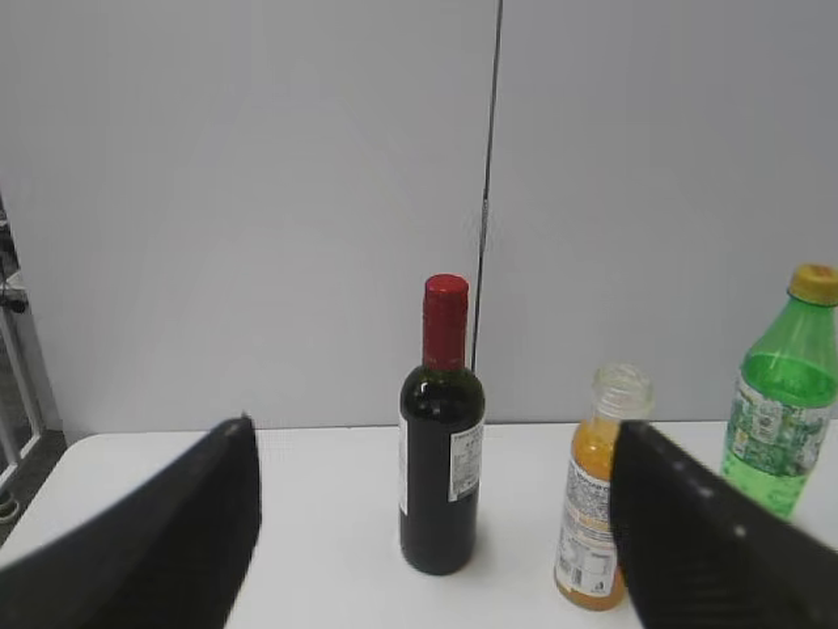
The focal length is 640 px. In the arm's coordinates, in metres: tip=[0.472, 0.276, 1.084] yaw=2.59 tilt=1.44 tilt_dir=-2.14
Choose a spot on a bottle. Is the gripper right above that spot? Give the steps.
Bottle: pixel (440, 425)
Going straight down, the gripper lands: below the picture
Error right in the picture ≈ 0.032 m
Error up in the picture ≈ 0.253 m
Picture right, in the arm's axes = (cos(yaw), sin(yaw)) = (cos(2.59), sin(2.59)) = (-0.852, 0.524)
Picture up, in the arm's axes = (-sin(yaw), cos(yaw)) = (-0.524, -0.852)
Move = error right × picture right + error up × picture up = 0.032 × (-0.852, 0.524) + 0.253 × (-0.524, -0.852) = (-0.160, -0.199) m
New position = tip + move = (0.472, 0.276) + (-0.160, -0.199) = (0.312, 0.077) m
Distance to move = √((-0.160)² + (-0.199)²) = 0.255 m
Lined up (within 0.02 m)? 0.255 ≥ 0.02, so no
